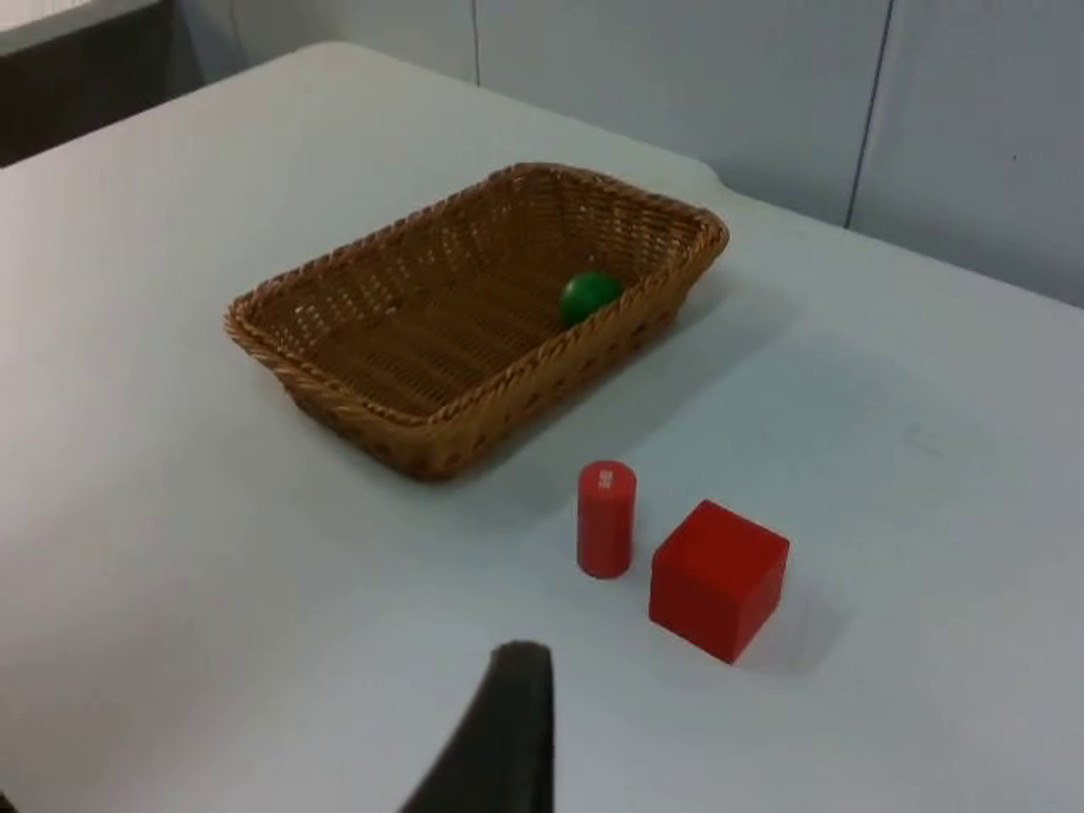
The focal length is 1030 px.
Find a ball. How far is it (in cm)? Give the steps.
Position in the image: (588, 300)
Edges: (559, 312), (612, 276)
Apparent span = √((612 - 559)² + (312 - 276)²) = 64 px
True span ≈ 4.1 cm
Distance from the camera = focal length · true span / apparent span = 1030 · 4.1 / 64 = 66.0 cm
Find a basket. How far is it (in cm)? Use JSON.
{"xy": [425, 425], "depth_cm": 53.4}
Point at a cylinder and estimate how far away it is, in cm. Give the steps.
Position in the image: (605, 520)
Edges: (579, 519), (634, 520)
Apparent span = √((634 - 579)² + (520 - 519)²) = 55 px
True span ≈ 2.8 cm
Distance from the camera = focal length · true span / apparent span = 1030 · 2.8 / 55 = 52.4 cm
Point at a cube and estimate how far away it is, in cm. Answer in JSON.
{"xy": [720, 578], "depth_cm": 47.4}
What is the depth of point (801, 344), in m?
0.692
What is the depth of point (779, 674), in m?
0.493
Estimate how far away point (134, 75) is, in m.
1.370
